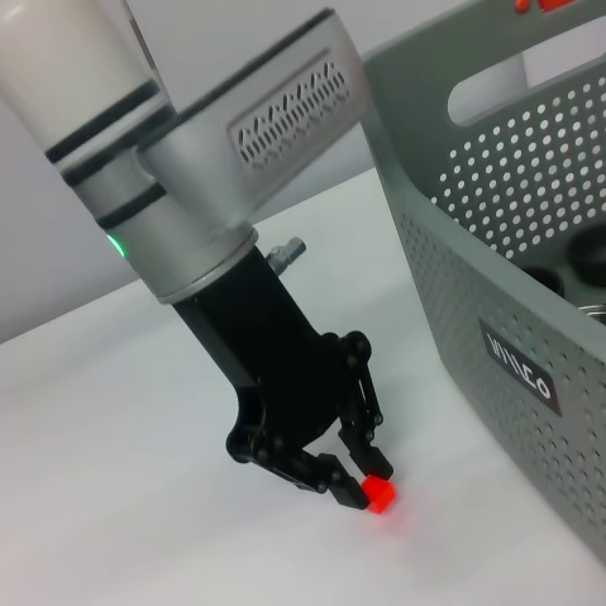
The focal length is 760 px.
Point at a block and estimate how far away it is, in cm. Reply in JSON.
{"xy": [380, 494], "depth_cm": 40.1}
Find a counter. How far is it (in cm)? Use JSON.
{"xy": [115, 506], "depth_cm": 49.2}
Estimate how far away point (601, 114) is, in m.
0.468
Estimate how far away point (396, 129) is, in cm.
42.9
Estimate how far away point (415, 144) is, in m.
0.438
